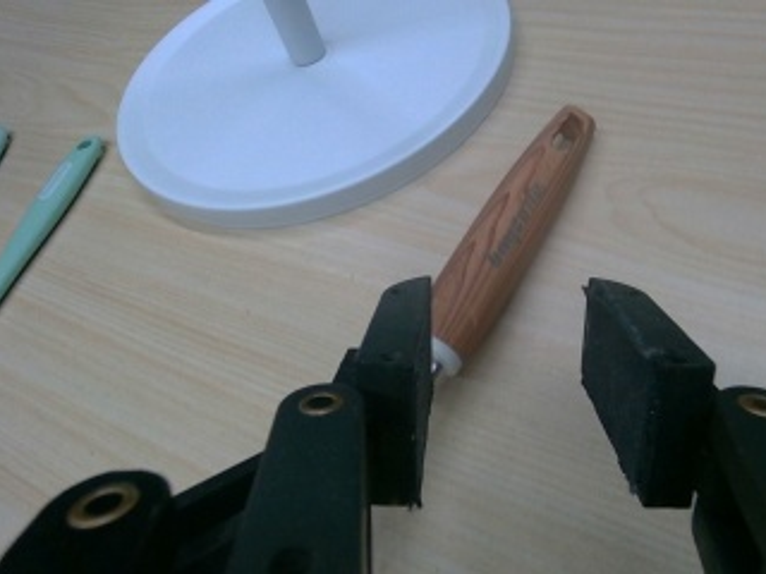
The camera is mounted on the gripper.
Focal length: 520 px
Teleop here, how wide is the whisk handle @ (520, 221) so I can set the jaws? Around 24 millimeters.
